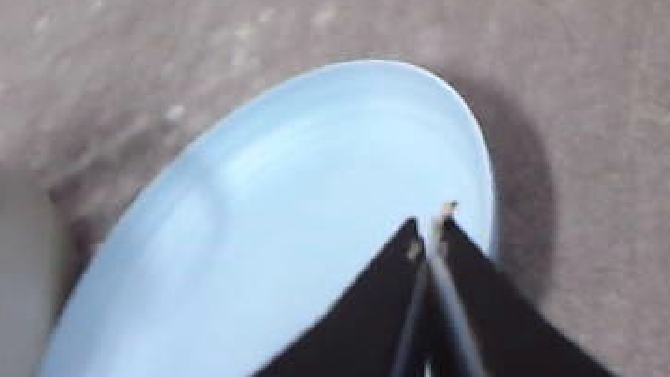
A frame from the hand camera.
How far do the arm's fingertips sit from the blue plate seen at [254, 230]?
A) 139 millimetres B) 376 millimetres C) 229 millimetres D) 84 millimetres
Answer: C)
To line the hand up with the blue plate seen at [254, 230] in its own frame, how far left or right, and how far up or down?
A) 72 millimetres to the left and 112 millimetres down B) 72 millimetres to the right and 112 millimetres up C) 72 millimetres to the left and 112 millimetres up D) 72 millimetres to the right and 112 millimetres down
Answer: A)
